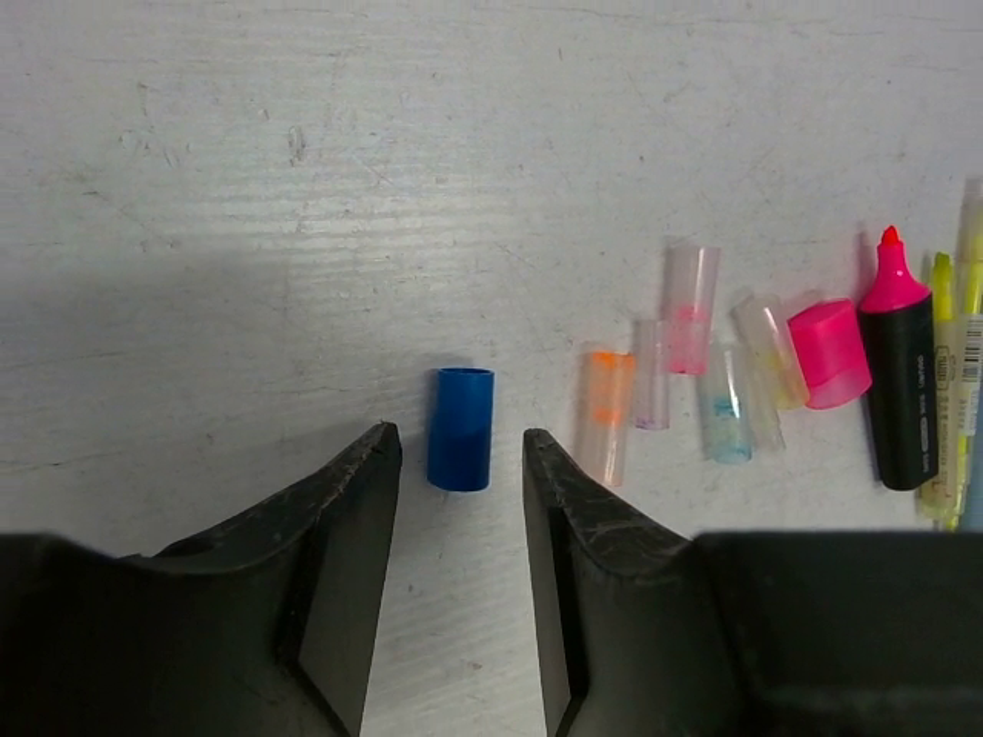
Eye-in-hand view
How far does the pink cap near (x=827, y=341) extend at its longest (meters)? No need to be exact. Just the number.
0.03
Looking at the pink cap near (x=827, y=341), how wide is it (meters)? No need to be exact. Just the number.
0.02
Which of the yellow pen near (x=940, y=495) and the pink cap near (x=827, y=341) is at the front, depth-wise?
pink cap
